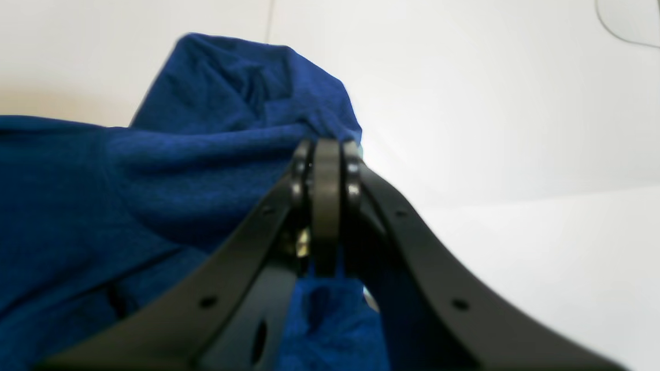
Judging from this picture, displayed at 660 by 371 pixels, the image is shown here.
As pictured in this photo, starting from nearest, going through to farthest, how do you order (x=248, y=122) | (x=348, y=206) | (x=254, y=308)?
(x=254, y=308), (x=348, y=206), (x=248, y=122)

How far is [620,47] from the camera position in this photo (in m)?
0.249

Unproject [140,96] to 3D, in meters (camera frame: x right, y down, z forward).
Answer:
(-0.155, -0.073, 0.261)

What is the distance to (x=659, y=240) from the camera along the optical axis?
9.09 inches

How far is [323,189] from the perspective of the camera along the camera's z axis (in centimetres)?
9.6

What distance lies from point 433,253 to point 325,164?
45mm

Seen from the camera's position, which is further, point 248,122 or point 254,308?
point 248,122

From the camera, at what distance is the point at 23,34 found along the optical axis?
272 mm

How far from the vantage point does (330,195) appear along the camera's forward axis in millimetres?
96

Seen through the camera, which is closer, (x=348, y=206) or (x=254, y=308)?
(x=254, y=308)

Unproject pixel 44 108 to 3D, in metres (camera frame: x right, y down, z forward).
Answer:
(-0.238, -0.064, 0.264)

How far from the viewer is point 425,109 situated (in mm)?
250

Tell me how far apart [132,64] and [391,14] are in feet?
0.715

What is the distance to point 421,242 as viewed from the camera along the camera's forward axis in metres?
0.072

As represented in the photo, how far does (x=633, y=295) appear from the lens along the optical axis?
0.228 metres

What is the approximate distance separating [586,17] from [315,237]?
30.3 centimetres

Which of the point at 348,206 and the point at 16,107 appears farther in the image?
the point at 16,107

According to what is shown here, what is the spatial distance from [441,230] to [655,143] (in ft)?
0.588

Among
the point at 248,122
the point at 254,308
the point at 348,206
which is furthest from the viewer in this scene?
the point at 248,122

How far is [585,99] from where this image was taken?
0.245 m

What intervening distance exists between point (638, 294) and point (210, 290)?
30.8 cm

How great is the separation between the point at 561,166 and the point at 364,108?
0.515ft

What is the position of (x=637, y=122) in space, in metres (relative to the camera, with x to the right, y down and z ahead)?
(0.238, -0.049, 0.241)
